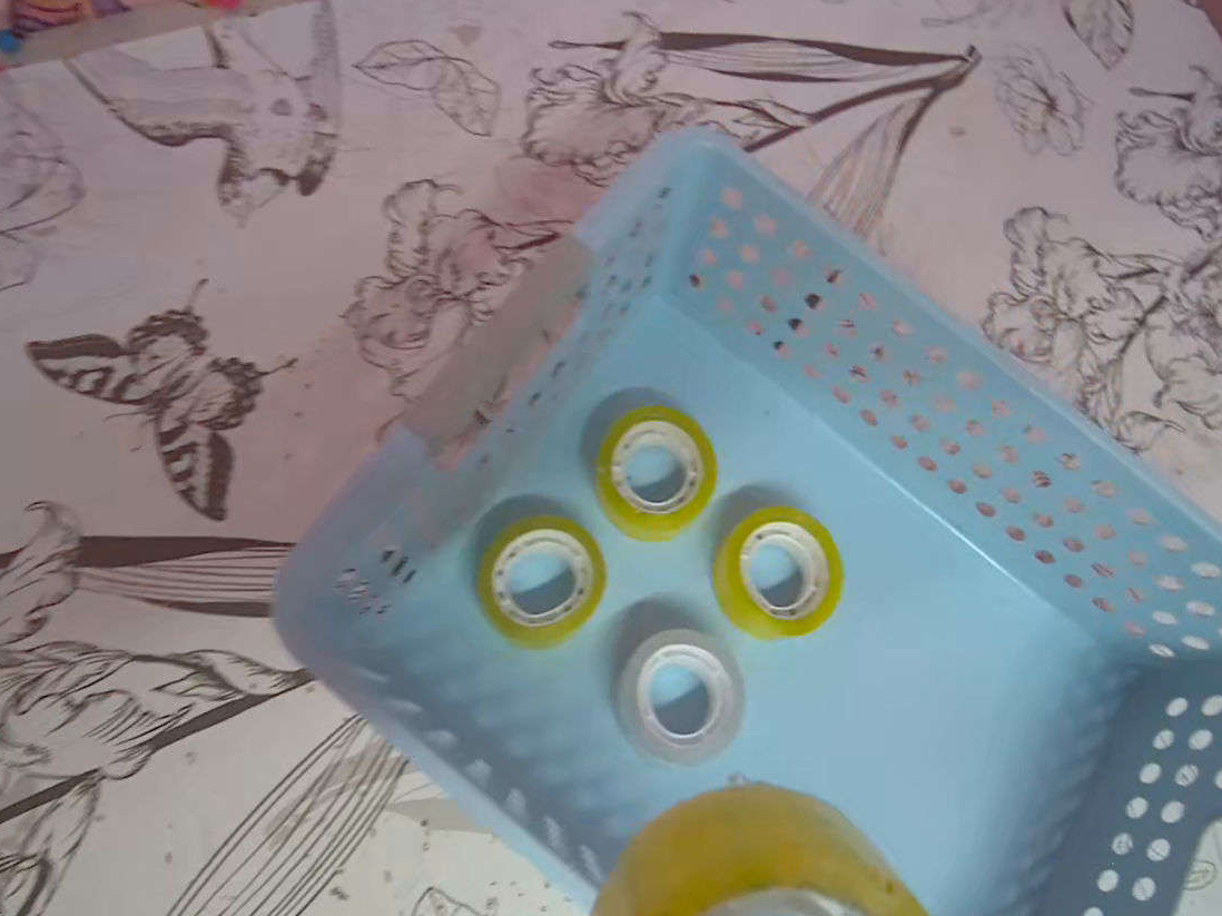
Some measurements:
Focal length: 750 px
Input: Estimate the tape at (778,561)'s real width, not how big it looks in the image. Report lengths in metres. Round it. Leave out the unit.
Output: 0.05
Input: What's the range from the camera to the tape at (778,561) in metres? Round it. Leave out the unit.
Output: 0.31
